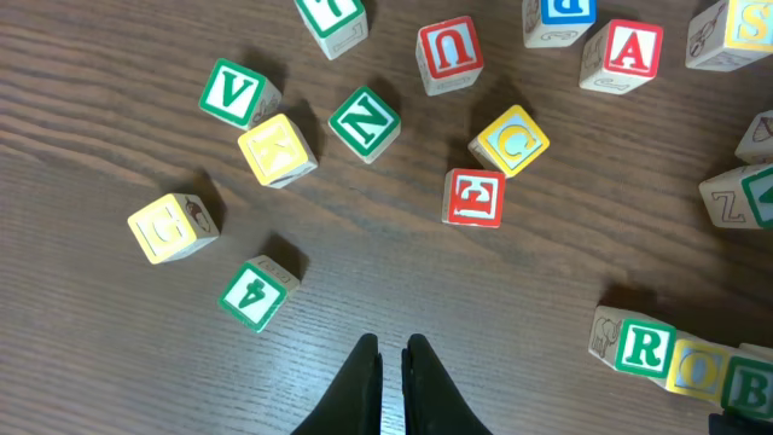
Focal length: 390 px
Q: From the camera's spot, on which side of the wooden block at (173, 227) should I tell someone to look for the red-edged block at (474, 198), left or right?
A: Right.
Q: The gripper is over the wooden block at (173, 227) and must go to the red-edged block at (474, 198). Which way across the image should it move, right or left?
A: Right.
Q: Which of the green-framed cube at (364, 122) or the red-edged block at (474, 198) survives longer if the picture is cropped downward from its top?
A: The red-edged block.
